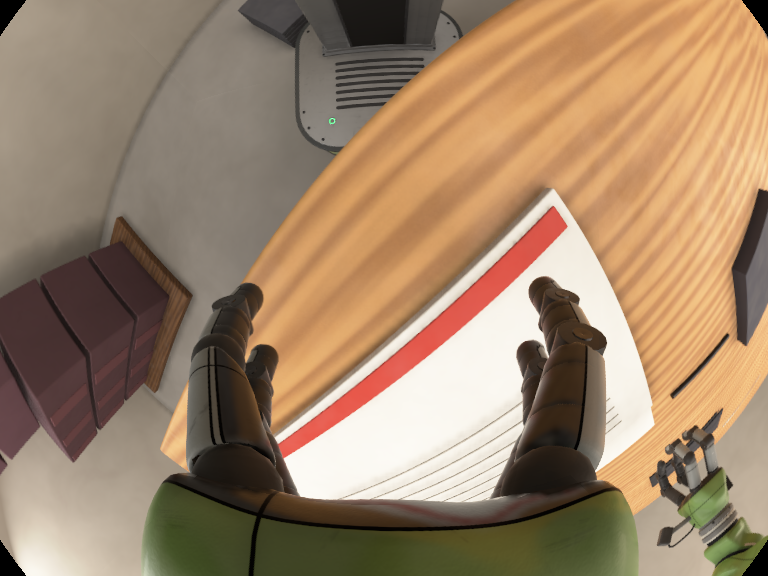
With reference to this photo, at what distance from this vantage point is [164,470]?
3.729 ft

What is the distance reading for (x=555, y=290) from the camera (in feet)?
0.337

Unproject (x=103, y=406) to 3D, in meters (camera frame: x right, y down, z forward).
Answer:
(-1.462, 0.618, 0.808)

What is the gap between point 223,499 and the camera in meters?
0.026

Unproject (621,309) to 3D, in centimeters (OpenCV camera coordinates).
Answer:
(23.5, 2.1, 20.2)

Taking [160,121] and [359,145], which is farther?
[160,121]

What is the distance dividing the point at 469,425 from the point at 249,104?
115.9 centimetres

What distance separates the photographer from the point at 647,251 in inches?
7.49

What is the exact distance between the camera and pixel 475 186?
0.185 metres

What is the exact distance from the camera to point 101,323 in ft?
2.205

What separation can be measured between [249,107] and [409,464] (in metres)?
1.161

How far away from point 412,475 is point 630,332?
31.2 cm

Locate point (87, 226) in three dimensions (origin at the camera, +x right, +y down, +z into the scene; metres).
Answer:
(-1.597, -0.331, 0.842)

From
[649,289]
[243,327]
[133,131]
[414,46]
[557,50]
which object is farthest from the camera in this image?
[133,131]

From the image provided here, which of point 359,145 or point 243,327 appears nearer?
point 243,327

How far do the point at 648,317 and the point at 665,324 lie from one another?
2.02 inches

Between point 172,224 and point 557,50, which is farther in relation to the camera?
point 172,224

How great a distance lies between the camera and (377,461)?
11.35 inches

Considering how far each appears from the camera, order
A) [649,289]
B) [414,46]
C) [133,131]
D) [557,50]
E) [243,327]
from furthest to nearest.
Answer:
[133,131] > [414,46] > [649,289] > [557,50] > [243,327]

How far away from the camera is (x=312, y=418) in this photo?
26.4 centimetres

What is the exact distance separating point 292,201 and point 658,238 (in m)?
1.011

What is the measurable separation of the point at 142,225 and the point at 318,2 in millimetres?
1290

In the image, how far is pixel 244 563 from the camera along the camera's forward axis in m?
0.017
